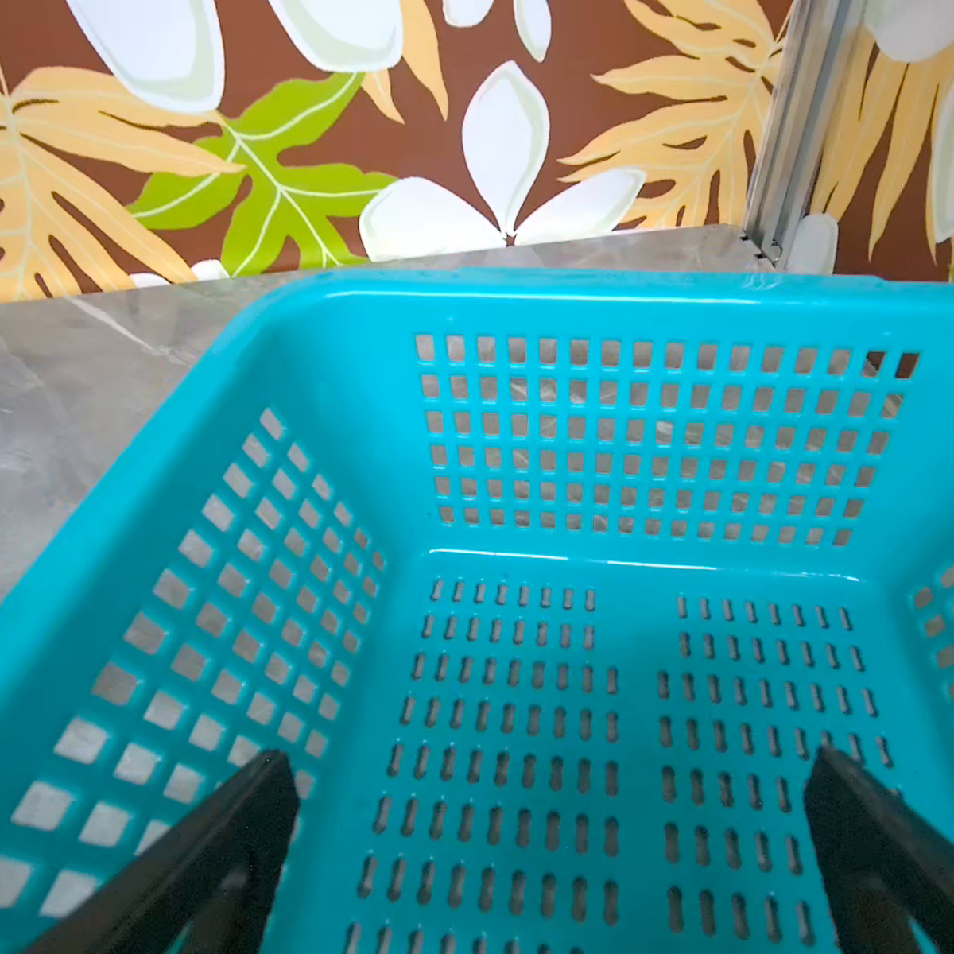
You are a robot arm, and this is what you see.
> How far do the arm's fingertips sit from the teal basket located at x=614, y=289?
12.8 centimetres.
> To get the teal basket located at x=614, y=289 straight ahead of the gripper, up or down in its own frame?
Up.
